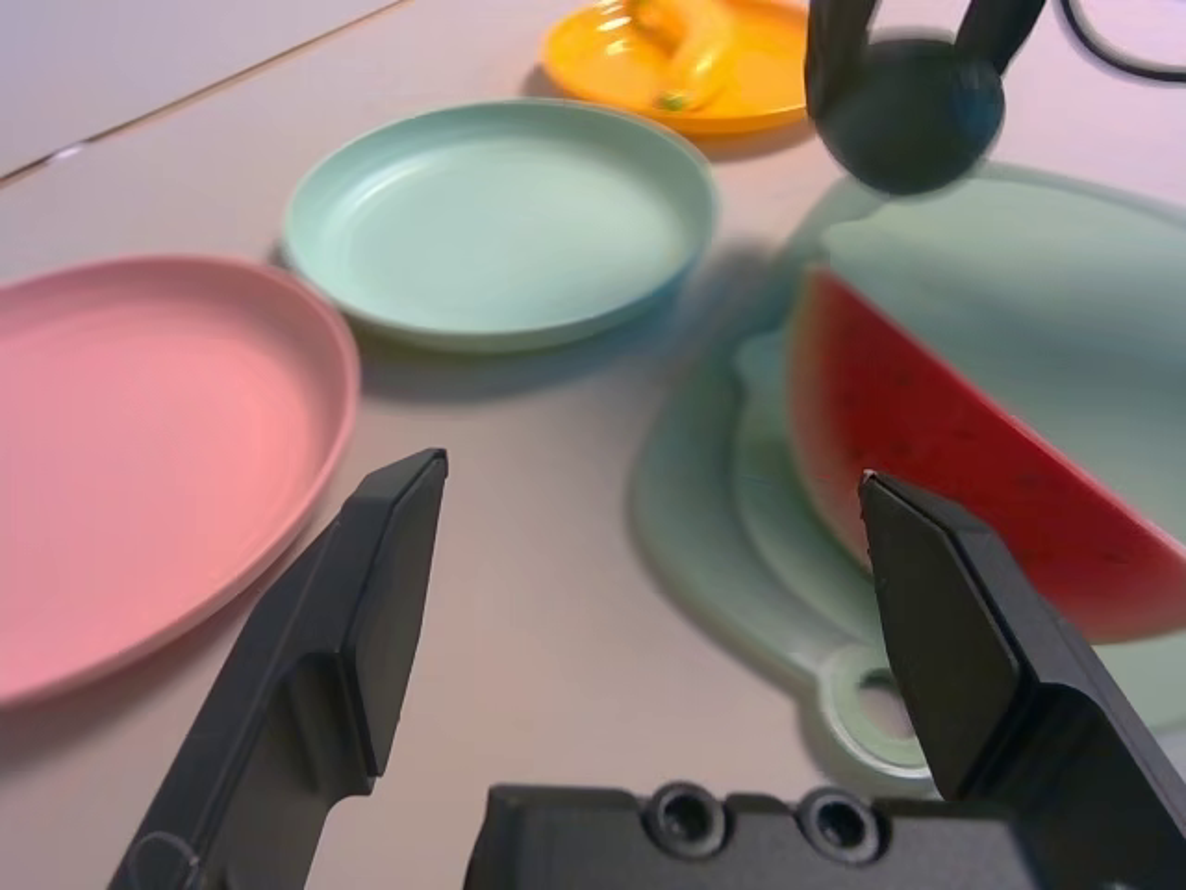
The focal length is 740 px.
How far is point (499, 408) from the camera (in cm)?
26.8
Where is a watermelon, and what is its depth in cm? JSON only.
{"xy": [879, 403], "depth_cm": 19.7}
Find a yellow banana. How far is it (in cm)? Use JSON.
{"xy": [693, 54], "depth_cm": 42.3}
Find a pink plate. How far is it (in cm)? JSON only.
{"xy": [178, 390], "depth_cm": 27.0}
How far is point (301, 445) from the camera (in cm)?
25.0
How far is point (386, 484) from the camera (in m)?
0.107
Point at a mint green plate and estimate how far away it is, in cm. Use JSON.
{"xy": [525, 223], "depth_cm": 34.6}
